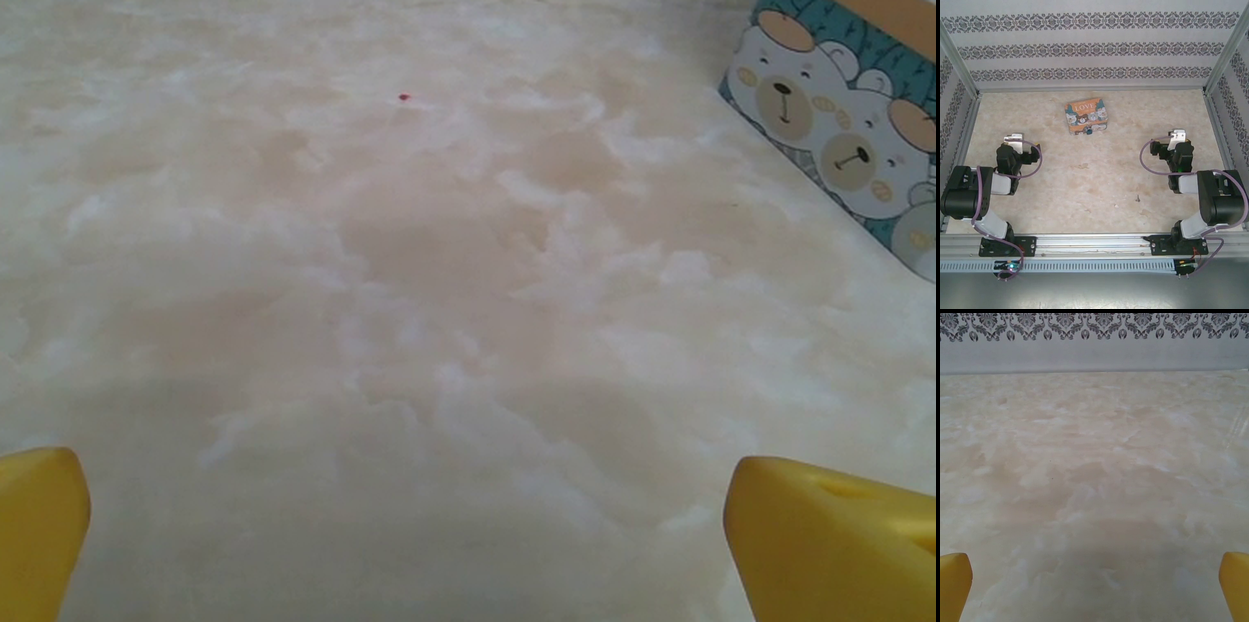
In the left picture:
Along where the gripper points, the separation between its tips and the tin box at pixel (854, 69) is 6.1 inches.
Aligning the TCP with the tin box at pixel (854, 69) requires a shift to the right.
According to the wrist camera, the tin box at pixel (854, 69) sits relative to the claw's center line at 1.3 inches up.
